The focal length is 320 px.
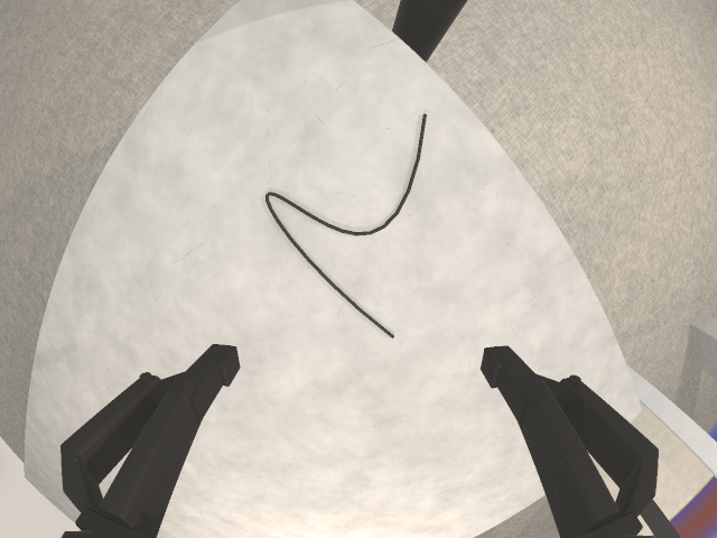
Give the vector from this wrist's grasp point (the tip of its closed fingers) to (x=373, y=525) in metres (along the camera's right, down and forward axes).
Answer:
(0.032, 0.520, 0.418)

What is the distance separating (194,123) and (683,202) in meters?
2.08

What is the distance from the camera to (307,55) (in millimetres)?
311

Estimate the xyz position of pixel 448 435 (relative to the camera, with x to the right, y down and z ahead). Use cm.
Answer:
(14.8, 27.3, 45.9)

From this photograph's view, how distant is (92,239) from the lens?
1.185ft

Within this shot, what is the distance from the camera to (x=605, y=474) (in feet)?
4.06

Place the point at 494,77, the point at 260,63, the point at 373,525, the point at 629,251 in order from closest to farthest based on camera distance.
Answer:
the point at 260,63 → the point at 373,525 → the point at 494,77 → the point at 629,251

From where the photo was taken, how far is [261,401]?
1.421 ft

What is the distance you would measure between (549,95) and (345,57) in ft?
3.46

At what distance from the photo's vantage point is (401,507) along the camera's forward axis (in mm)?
516

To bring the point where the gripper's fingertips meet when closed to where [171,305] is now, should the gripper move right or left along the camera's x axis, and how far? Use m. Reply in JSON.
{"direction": "left", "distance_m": 0.261}

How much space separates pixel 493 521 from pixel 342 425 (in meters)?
0.53

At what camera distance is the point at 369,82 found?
1.058 ft

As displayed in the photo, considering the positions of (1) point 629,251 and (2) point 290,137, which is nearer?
(2) point 290,137

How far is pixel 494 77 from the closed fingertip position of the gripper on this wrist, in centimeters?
118.4

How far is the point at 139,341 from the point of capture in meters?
0.41

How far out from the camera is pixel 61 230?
102.6cm

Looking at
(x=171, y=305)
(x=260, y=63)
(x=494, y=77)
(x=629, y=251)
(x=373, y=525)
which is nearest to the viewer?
(x=260, y=63)

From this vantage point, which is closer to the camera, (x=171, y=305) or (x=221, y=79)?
(x=221, y=79)

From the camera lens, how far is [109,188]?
34.3 cm

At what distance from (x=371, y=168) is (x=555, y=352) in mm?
390

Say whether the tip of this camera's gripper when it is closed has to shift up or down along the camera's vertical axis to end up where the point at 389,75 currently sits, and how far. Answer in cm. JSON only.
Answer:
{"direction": "up", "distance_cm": 25.9}

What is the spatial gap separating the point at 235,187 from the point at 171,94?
16.0 centimetres

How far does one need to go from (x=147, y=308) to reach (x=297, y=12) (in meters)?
0.45

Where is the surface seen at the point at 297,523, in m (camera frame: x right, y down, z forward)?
(-0.134, 0.558, 0.532)

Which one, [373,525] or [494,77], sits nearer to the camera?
[373,525]

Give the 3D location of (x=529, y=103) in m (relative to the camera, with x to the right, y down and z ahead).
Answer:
(0.630, -0.609, 0.947)
